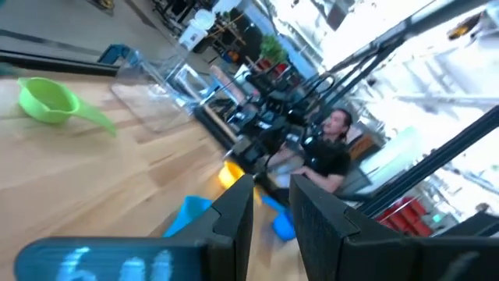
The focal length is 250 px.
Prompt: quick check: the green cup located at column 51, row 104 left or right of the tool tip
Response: Pretty sure it's left.

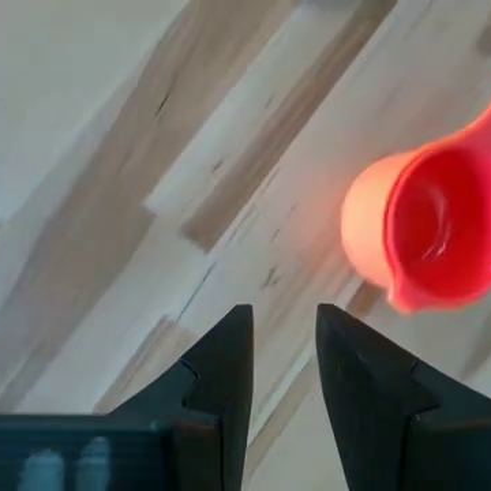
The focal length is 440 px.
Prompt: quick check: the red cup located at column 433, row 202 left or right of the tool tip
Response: Pretty sure it's right.

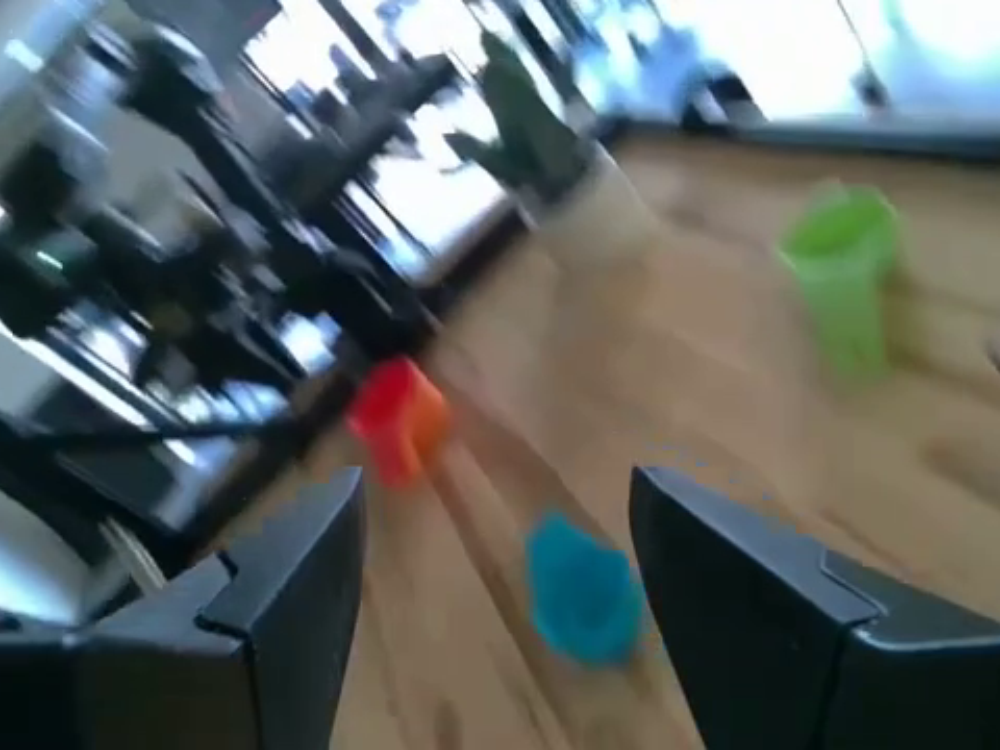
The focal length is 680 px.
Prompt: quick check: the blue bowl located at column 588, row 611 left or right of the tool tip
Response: Pretty sure it's right.

